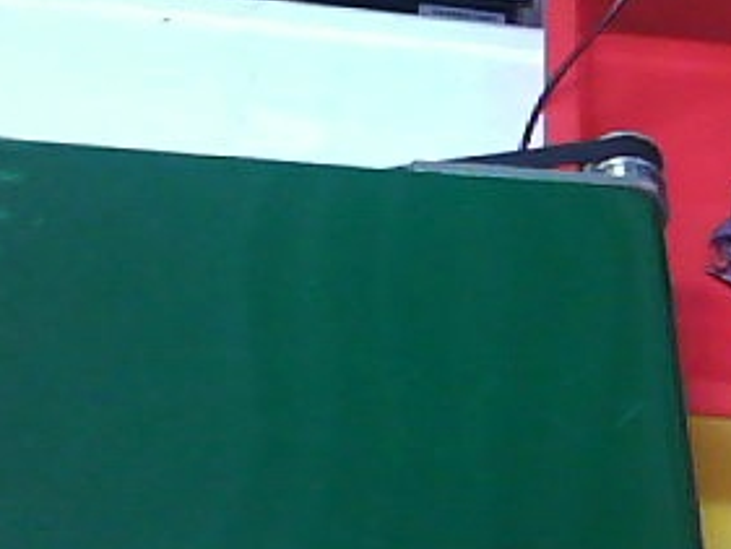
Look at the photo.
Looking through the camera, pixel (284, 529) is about 0.296 m away.
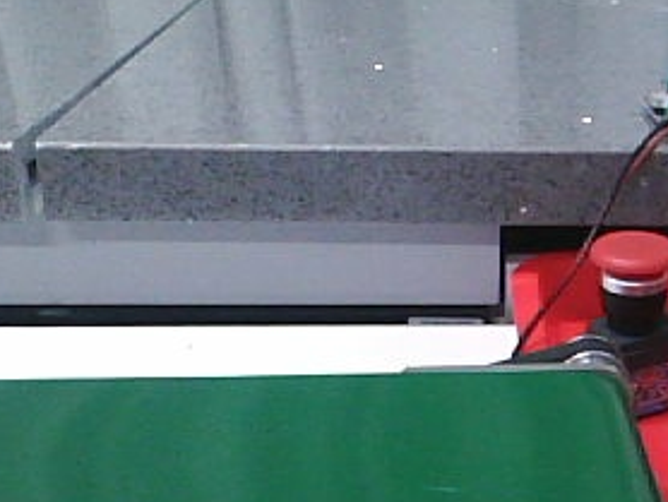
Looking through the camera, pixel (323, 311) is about 0.613 m away.
